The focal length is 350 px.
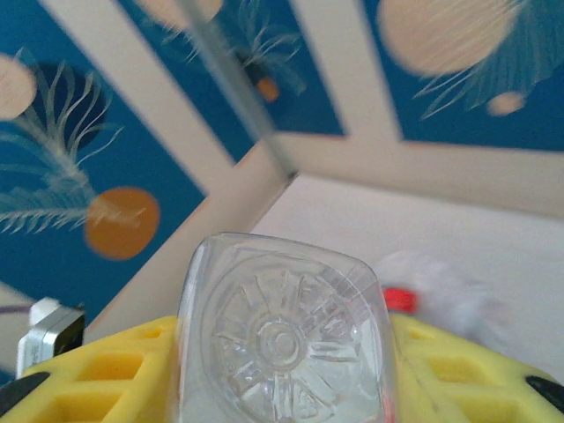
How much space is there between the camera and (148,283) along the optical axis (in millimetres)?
829

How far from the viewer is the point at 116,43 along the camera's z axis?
0.671 meters

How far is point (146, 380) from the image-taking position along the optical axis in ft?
0.200

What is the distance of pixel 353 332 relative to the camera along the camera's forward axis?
0.246ft

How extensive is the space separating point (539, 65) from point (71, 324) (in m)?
0.596

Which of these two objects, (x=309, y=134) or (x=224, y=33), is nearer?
(x=224, y=33)

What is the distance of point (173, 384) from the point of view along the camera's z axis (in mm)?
64

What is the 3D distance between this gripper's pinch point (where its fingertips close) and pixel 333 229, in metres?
0.709

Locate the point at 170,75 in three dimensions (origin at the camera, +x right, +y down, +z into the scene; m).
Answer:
(-0.242, -0.300, 0.759)

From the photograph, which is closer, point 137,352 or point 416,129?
point 137,352

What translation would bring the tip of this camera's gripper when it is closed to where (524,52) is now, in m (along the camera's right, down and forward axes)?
(0.309, -0.235, 0.341)

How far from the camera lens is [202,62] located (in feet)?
2.627

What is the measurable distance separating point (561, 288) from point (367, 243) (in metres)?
0.323

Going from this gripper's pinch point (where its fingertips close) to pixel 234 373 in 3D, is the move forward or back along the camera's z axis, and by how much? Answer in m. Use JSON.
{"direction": "back", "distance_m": 0.025}

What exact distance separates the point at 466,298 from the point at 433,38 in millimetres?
396

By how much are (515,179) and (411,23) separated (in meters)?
0.316

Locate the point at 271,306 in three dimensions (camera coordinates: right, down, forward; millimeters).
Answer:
(-2, 21, 78)

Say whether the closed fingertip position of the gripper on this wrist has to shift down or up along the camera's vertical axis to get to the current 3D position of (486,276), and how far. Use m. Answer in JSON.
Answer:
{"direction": "down", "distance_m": 0.073}

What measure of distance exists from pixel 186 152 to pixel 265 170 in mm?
256

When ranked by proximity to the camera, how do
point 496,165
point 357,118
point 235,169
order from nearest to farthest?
point 496,165
point 357,118
point 235,169

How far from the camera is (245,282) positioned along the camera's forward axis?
80 mm

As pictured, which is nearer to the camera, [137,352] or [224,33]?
[137,352]

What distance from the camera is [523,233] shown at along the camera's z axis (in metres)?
0.586

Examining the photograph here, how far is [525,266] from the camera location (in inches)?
21.55

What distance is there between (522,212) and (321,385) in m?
0.694

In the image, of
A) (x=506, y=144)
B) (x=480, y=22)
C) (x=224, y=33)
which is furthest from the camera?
(x=224, y=33)

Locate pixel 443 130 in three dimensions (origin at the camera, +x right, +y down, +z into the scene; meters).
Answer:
(0.286, -0.141, 0.603)
